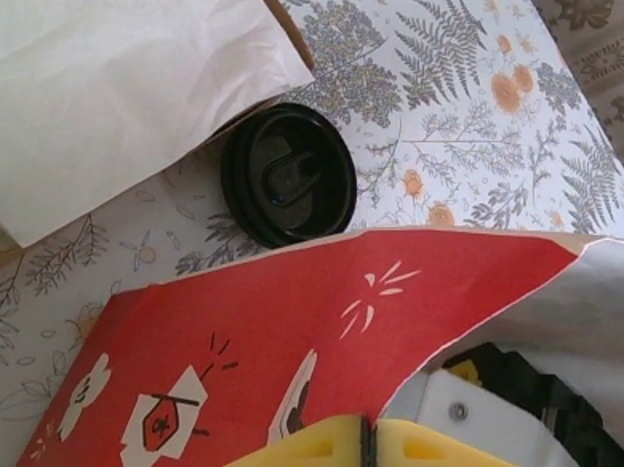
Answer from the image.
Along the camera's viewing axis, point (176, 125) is 31.6 cm out.
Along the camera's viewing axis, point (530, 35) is 63.7 cm out.
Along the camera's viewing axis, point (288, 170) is 39.5 cm out.
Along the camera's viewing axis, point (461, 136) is 53.3 cm out.
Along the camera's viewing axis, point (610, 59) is 70.2 cm out.
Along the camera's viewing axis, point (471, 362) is 26.8 cm out.
